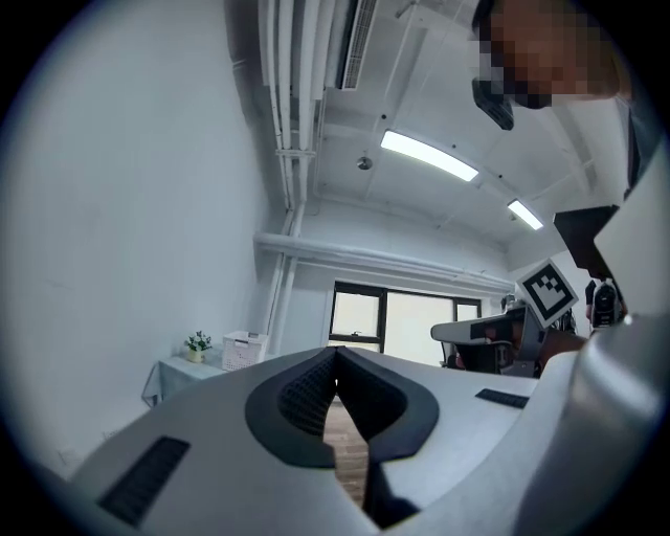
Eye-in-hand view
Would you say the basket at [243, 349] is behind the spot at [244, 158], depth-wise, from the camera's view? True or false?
False.

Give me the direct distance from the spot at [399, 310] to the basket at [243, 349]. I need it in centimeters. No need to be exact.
The segment joining the spot at [399, 310] and the basket at [243, 349] has a length of 256 cm.

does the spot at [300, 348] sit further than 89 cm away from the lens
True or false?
True.

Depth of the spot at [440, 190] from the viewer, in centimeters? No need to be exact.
From the viewpoint of this photo, the spot at [440, 190] is 230 cm away.

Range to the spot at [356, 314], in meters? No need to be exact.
Measured from the camera, the spot at [356, 314] is 2.62 m away.

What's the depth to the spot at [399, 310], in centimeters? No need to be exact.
Along the camera's viewing axis, the spot at [399, 310] is 271 cm out.

